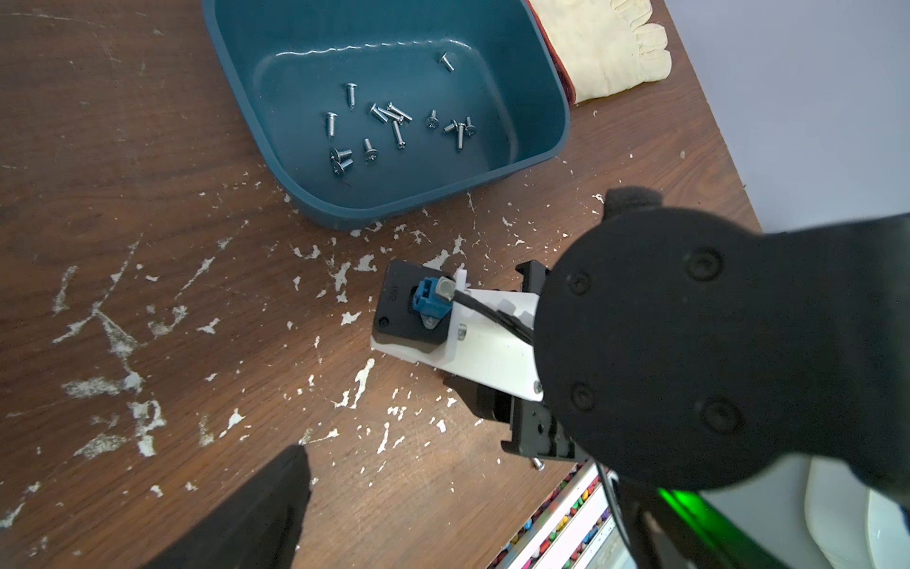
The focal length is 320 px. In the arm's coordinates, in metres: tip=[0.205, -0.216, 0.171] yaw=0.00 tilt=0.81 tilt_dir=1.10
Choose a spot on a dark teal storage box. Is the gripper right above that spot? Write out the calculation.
Dark teal storage box: pixel (292, 50)
Going straight down, the gripper lands at: (366, 401)
Error right in the image: about -0.074 m
Error up in the image: about 0.246 m
Image right, in the arm's axes = (cos(yaw), sin(yaw)) = (cos(0.00), sin(0.00)) = (1.000, 0.000)
Image up, in the arm's axes = (-sin(yaw), cos(yaw)) = (0.000, 1.000)
Move = error right * image right + error up * image up = -0.074 * (1.000, 0.000) + 0.246 * (0.000, 1.000) = (-0.074, 0.246) m
Target = tip + move = (0.205, -0.216) + (-0.074, 0.246) = (0.131, 0.030) m
Distance to move = sqrt((-0.074)^2 + 0.246^2) = 0.257 m
Lined up (within 0.02 m)? 0.257 >= 0.02, so no
